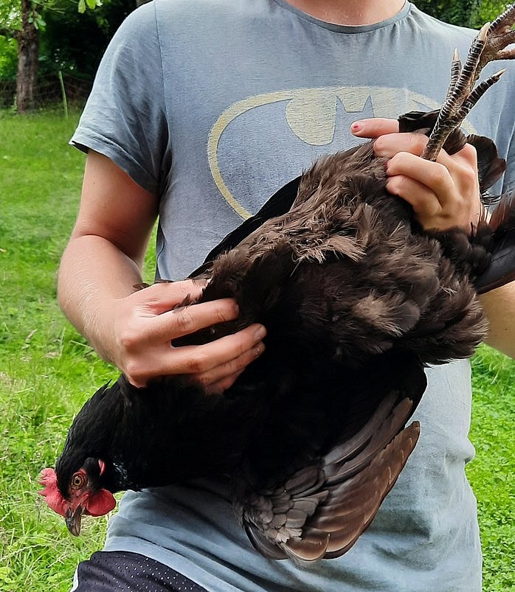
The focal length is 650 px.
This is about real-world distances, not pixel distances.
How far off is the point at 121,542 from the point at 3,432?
2221 millimetres

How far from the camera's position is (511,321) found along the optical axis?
1.54 meters

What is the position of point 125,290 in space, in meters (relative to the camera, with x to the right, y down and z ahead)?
(-0.30, -0.01, 1.48)

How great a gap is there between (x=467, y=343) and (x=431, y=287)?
0.15m

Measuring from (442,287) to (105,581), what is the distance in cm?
86

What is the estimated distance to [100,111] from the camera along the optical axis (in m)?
1.54

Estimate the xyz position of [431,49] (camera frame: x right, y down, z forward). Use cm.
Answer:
(44, -62, 163)

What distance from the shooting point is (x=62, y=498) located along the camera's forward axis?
1.70m

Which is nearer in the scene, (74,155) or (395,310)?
(395,310)

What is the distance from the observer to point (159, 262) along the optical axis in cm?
167

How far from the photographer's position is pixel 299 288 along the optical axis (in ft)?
4.06

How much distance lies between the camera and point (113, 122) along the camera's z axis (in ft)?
5.02

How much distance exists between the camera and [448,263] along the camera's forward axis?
4.11ft

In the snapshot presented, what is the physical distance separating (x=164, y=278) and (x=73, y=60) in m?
13.2

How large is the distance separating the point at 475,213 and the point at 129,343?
0.70m

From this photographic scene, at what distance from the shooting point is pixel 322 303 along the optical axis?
1222 millimetres

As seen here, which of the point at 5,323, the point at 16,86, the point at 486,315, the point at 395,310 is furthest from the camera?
the point at 16,86

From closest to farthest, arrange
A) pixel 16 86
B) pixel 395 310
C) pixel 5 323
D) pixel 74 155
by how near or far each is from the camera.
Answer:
pixel 395 310
pixel 5 323
pixel 74 155
pixel 16 86

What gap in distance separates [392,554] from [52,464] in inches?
86.1

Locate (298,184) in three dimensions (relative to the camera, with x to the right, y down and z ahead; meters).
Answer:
(0.09, -0.24, 1.42)

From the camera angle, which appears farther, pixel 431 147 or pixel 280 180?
pixel 280 180

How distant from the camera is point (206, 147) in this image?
1.54 meters

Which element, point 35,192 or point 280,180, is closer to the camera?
point 280,180
